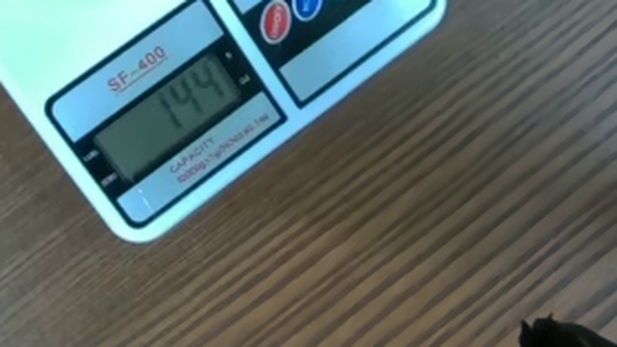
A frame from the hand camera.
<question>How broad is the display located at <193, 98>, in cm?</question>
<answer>Maybe 2.0 cm.</answer>
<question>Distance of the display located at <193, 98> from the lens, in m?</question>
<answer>The camera is 0.252 m from the display located at <193, 98>.</answer>
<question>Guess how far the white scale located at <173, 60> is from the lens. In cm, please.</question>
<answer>Approximately 24.9 cm.</answer>
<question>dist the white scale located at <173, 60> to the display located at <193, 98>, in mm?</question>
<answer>Estimated: 15 mm.</answer>
